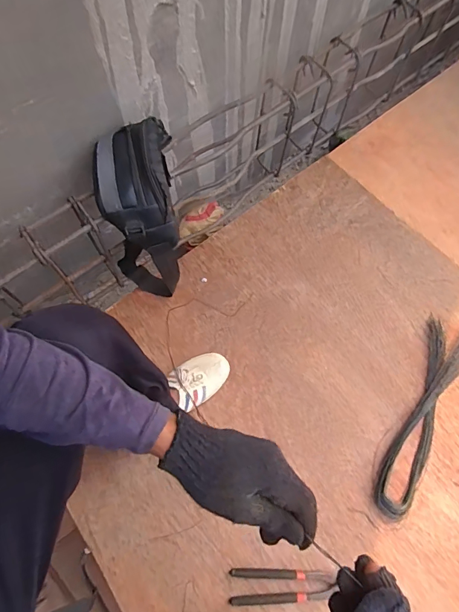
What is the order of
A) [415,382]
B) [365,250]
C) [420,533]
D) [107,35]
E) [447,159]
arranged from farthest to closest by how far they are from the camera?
[447,159]
[365,250]
[415,382]
[420,533]
[107,35]

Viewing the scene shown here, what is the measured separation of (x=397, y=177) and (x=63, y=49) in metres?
0.863

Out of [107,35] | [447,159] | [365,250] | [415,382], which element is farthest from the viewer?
[447,159]

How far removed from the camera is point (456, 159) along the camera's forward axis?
3.617 ft

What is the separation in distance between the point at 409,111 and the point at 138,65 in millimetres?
859

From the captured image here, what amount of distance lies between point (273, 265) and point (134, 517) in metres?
0.627

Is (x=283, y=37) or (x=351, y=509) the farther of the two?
(x=283, y=37)

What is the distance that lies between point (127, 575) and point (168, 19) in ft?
3.253

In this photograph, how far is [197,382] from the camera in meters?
0.819

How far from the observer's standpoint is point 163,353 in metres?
0.893

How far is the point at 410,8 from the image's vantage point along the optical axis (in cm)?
105.4

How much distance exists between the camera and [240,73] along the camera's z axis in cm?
88.6

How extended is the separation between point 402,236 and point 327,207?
0.205 meters

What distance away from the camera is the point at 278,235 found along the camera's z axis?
1.017 meters

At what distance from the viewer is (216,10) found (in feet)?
2.414

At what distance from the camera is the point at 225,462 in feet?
1.113

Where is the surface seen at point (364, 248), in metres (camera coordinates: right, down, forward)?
(0.340, -0.144, 1.001)

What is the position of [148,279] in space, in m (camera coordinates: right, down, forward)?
(-0.193, -0.064, 0.953)

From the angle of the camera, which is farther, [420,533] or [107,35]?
[420,533]

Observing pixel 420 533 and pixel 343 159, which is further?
pixel 343 159

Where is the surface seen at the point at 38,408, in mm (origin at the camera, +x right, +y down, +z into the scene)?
(-165, 89, 344)

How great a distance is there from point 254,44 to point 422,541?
41.60 inches

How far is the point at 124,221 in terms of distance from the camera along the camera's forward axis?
0.703 m
